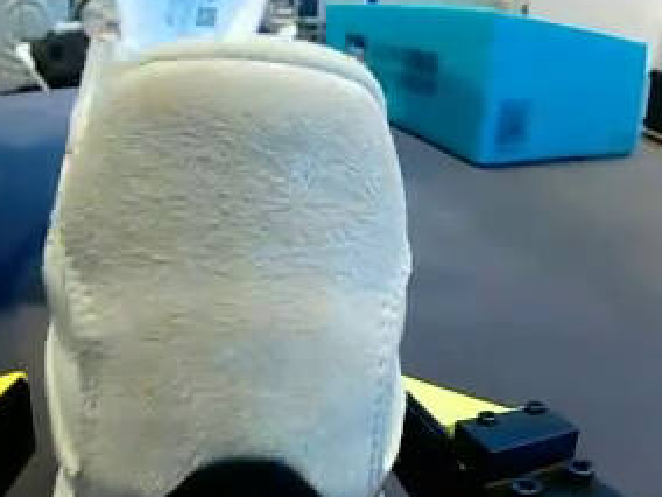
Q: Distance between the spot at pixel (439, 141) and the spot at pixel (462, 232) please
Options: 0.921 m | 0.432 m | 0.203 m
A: 0.203 m
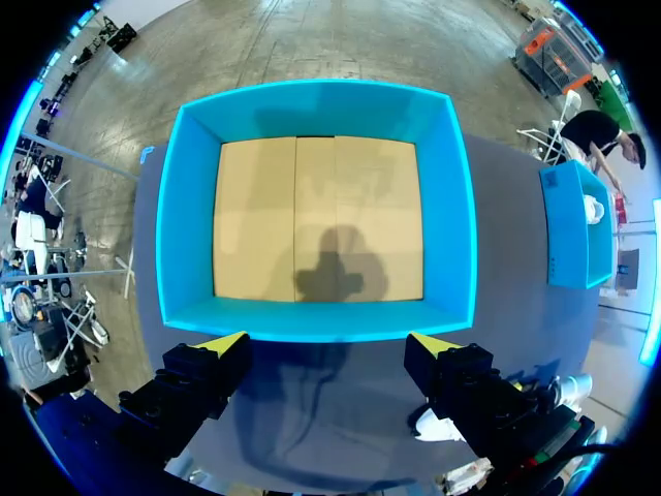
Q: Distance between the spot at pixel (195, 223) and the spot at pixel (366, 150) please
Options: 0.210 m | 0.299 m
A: 0.299 m
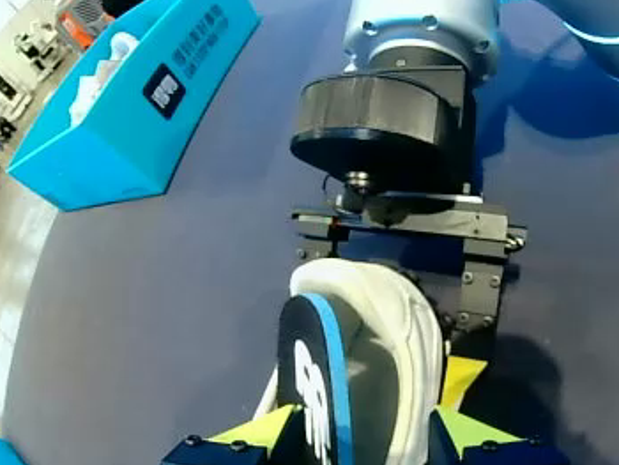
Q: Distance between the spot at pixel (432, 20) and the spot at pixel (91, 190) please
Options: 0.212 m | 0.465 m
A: 0.465 m
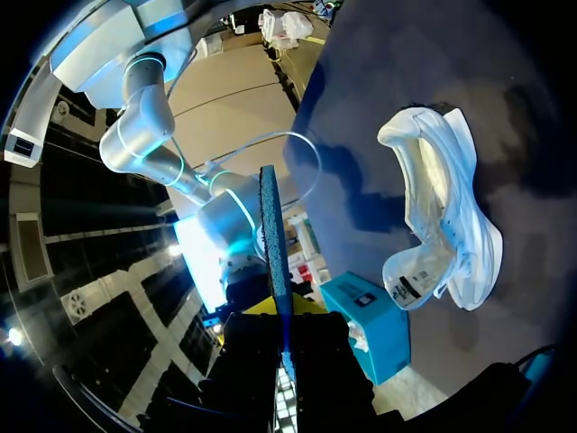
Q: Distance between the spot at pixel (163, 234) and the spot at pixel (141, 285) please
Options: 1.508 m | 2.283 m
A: 2.283 m
